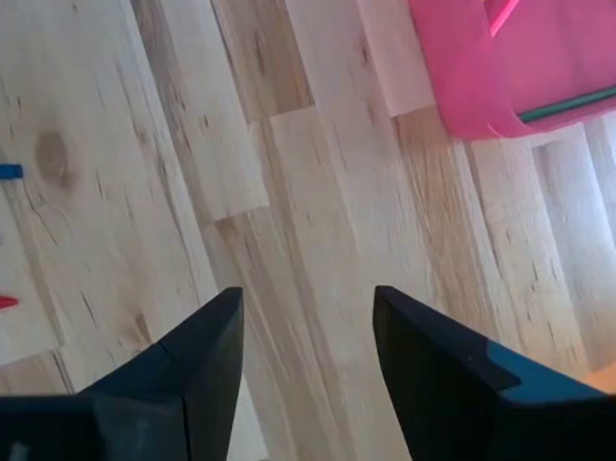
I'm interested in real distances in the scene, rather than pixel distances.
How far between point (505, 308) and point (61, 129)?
0.29 metres

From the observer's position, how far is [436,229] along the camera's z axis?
11.18 inches

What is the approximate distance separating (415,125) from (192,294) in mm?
172

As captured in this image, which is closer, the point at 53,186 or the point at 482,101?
the point at 53,186

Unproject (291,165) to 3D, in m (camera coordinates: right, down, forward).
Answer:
(-0.010, -0.039, 0.260)

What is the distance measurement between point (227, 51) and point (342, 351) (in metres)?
0.19

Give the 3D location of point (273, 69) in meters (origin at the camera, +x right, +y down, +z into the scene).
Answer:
(-0.021, -0.096, 0.258)

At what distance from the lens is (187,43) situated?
0.24m

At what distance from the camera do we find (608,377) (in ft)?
1.03

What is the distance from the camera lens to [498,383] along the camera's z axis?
0.06 meters

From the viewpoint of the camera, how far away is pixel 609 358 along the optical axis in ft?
1.03

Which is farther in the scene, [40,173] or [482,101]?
[482,101]

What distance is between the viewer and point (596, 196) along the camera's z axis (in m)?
0.31

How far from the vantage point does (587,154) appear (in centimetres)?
31.1

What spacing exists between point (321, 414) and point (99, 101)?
22.4 centimetres

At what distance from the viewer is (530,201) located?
0.30 meters

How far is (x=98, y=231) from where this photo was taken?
233mm

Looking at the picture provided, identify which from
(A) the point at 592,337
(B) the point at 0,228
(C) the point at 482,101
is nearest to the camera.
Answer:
(B) the point at 0,228

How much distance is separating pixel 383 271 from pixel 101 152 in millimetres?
180

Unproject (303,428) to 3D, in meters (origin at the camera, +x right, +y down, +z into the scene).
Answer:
(-0.003, 0.119, 0.262)

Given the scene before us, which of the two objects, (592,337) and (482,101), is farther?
(592,337)

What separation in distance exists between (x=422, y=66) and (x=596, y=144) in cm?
13.6

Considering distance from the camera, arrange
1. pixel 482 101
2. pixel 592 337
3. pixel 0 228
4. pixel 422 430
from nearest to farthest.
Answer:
pixel 422 430 < pixel 0 228 < pixel 482 101 < pixel 592 337
